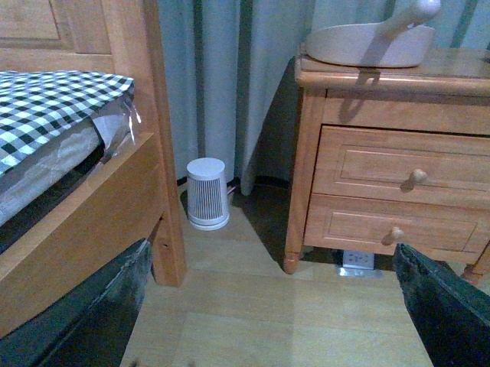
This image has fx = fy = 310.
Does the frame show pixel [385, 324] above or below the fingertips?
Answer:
Below
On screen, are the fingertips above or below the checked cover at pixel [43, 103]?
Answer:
Below
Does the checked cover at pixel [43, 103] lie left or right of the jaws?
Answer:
Left
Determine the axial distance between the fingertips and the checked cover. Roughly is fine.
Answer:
253 mm
